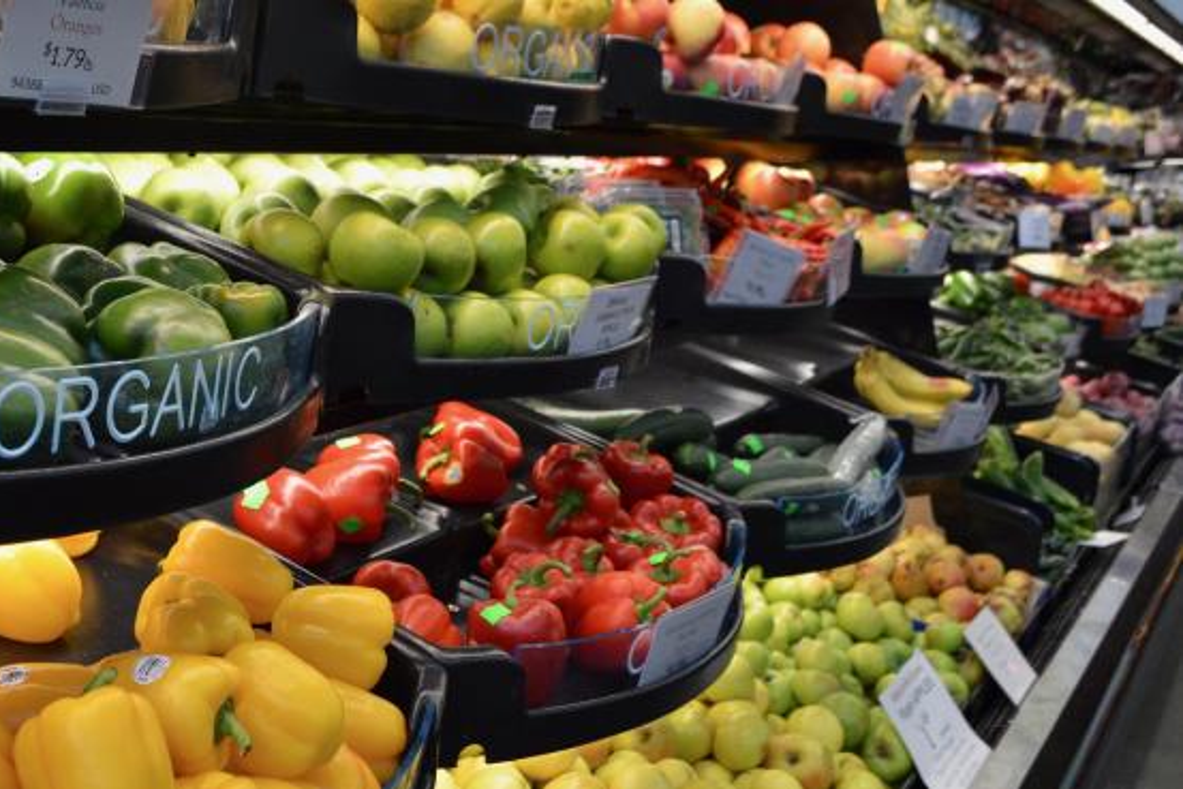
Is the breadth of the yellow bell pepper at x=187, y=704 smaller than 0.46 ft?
yes
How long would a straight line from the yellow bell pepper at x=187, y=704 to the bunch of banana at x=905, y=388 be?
5.6 ft
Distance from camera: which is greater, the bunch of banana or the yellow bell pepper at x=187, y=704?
the bunch of banana
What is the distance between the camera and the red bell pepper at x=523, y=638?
5.6 ft
